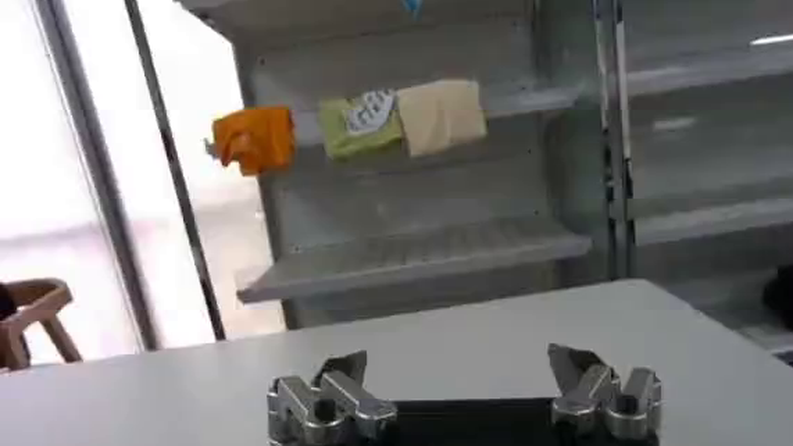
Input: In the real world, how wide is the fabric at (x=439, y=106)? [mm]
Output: 186
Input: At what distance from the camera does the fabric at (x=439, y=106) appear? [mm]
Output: 1082
